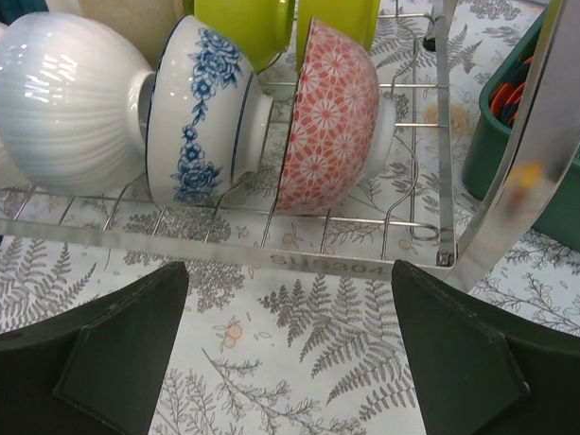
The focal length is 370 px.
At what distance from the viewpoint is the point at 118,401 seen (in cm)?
9.2

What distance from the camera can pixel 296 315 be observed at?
261 mm

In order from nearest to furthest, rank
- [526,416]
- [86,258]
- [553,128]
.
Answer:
[526,416], [553,128], [86,258]

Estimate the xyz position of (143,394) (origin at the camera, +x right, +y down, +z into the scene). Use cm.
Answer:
(-4.2, 5.1, 10.6)

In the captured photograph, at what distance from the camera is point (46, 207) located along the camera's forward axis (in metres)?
0.34

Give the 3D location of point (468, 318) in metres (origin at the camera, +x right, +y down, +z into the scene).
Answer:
(0.042, 0.024, 0.087)

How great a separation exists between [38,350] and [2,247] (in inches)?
13.06

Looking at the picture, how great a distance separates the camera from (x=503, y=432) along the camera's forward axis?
2.83 inches

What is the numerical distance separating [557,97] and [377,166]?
0.338 feet

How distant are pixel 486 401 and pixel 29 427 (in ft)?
0.29

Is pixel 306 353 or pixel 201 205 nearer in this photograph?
pixel 306 353

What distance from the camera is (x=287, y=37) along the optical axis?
11.25 inches

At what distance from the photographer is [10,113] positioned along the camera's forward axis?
198mm

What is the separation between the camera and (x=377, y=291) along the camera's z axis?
0.858ft

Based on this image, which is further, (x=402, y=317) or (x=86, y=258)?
(x=86, y=258)

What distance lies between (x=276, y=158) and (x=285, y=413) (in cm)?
20.1

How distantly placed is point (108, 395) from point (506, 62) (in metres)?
0.27

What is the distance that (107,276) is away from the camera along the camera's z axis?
29.5 cm

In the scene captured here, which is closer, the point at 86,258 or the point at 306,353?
the point at 306,353

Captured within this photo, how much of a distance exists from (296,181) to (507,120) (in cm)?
17.3

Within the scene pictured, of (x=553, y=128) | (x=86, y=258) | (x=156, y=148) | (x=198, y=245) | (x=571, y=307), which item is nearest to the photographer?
(x=553, y=128)

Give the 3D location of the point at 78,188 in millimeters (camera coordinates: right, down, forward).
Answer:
(-135, -18, 236)

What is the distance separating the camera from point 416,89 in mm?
345
